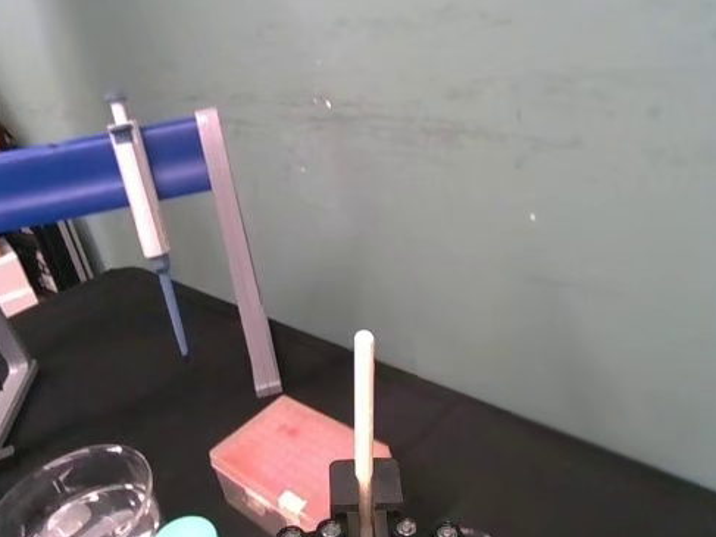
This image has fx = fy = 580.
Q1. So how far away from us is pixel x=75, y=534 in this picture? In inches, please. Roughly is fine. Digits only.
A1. 13

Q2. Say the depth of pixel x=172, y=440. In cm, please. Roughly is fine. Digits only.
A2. 54

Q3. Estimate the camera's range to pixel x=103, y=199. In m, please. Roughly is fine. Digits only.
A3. 0.52

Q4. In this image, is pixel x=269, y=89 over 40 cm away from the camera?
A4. yep

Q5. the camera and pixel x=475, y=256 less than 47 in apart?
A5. yep

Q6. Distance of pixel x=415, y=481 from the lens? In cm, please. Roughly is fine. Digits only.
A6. 46

